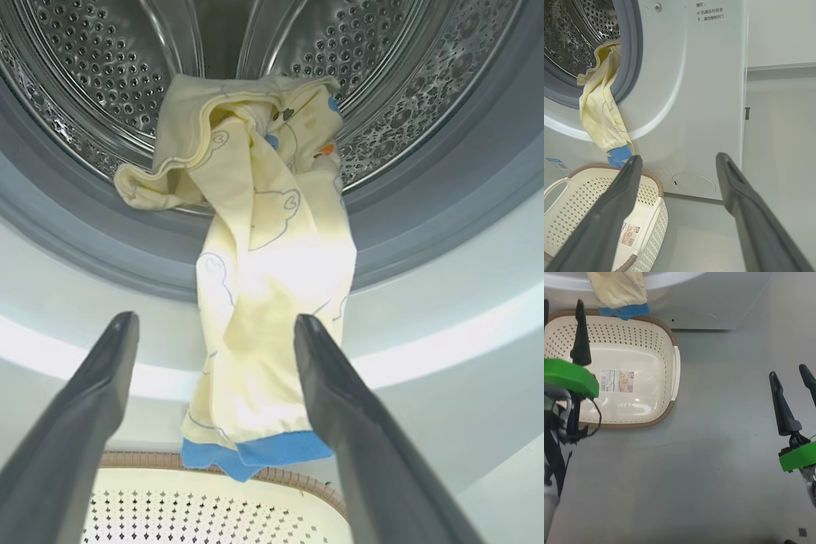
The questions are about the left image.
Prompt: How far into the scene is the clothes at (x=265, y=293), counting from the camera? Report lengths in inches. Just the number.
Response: 9.1

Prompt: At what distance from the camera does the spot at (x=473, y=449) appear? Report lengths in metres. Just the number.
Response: 0.374

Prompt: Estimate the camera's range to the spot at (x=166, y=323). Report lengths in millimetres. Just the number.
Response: 258

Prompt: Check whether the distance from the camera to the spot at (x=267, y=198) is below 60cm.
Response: yes

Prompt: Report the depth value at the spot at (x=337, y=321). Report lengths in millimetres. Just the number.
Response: 249

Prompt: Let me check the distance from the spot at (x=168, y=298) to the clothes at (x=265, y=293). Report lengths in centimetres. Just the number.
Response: 6.1

